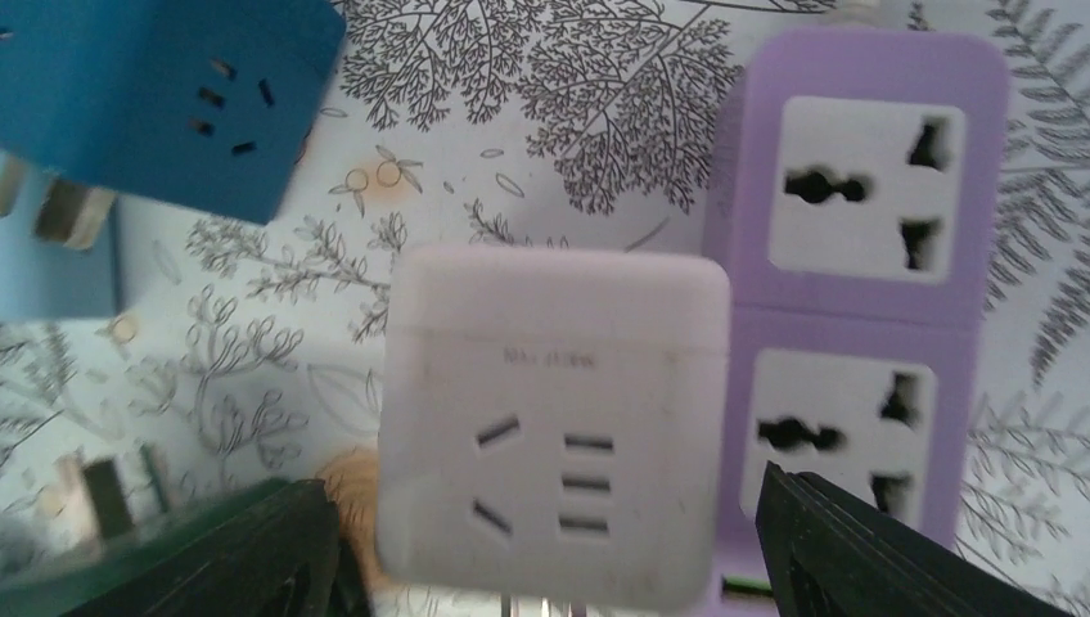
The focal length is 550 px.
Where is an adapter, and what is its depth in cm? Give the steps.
Location: (554, 391)
Edges: (384, 412), (720, 436)
Apparent size = sqrt((720 - 384)^2 + (436 - 412)^2) = 337 px
True size: about 5.4 cm
Distance from the camera = focal length * true size / apparent size = 550 * 5.4 / 337 = 8.8 cm
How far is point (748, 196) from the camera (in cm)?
10.8
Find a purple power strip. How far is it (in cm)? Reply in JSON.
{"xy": [872, 318], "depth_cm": 10.6}
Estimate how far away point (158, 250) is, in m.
0.154
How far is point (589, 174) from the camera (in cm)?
14.1
